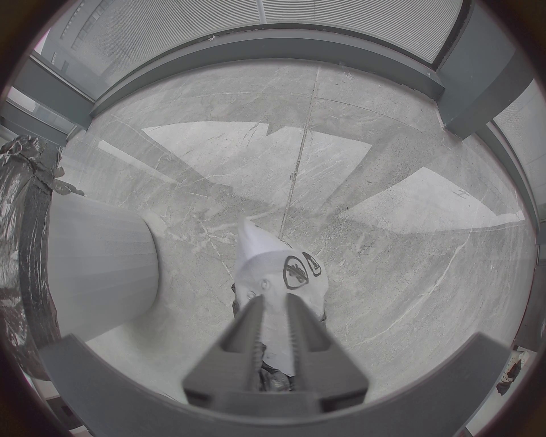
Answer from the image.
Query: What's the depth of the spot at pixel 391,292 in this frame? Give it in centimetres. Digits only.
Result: 14.0
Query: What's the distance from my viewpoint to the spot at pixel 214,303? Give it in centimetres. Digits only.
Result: 16.8
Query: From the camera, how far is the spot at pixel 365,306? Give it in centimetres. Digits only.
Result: 14.4
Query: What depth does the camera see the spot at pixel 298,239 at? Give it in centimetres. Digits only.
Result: 16.5
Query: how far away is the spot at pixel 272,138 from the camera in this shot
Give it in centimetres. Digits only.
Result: 18.4
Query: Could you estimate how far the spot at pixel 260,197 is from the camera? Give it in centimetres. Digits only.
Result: 17.6
